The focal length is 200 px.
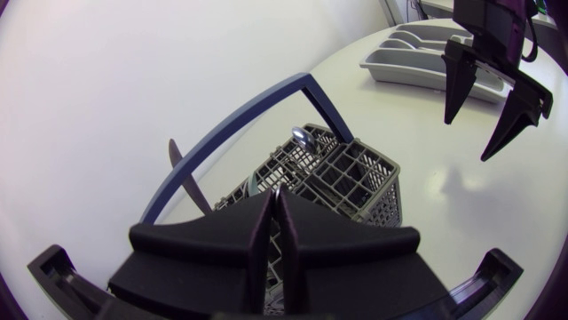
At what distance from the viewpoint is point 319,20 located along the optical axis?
0.70 meters

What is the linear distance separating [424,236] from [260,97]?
24.4 cm

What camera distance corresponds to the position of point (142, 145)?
503 mm

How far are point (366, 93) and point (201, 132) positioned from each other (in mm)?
480

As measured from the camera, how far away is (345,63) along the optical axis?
60.2 cm

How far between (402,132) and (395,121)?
34 millimetres

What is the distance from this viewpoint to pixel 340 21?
759 millimetres

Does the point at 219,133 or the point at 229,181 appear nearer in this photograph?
the point at 219,133

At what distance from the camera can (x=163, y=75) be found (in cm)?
49.1

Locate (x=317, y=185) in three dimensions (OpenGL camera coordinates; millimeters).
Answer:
(41, -39, -191)

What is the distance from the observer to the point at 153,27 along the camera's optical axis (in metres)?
0.43

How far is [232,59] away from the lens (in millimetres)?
584

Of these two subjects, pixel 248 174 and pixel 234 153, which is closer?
pixel 248 174

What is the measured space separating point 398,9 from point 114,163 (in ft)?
3.85

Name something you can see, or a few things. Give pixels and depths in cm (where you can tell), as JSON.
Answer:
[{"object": "tray", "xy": [426, 53], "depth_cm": 31.9}, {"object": "thin pale utensil handle", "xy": [277, 190]}, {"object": "spoon", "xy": [302, 138], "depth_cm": 21.0}, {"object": "dark utensil", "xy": [194, 189], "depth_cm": 18.8}]

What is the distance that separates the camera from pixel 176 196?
1.913 feet

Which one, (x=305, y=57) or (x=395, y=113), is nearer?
(x=395, y=113)

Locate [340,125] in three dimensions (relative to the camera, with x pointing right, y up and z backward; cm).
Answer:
(6.1, 1.8, -18.4)
